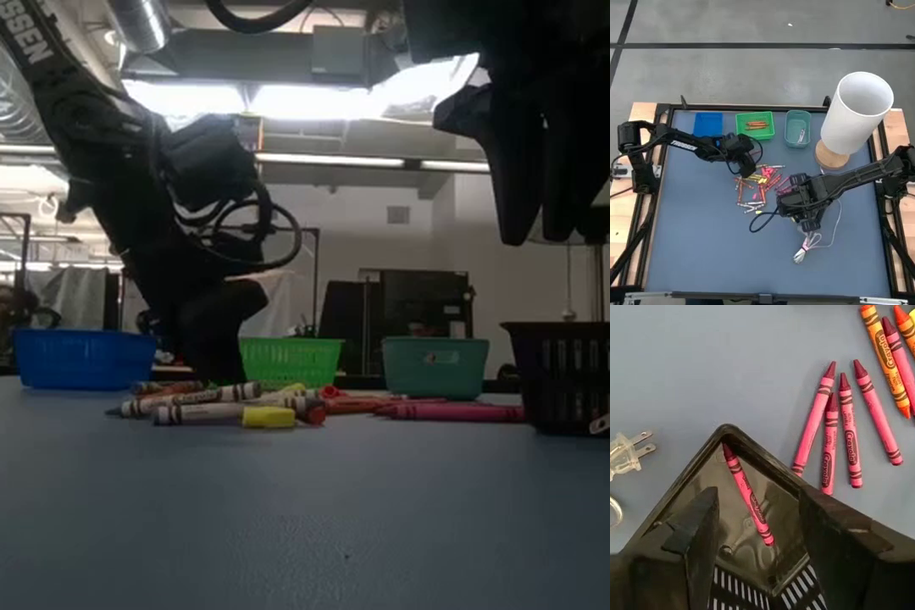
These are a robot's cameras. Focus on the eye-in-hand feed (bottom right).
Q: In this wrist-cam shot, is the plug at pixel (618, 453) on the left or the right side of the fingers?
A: left
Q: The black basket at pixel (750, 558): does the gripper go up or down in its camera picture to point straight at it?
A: down
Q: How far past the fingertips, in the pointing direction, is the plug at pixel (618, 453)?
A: approx. 0.067 meters
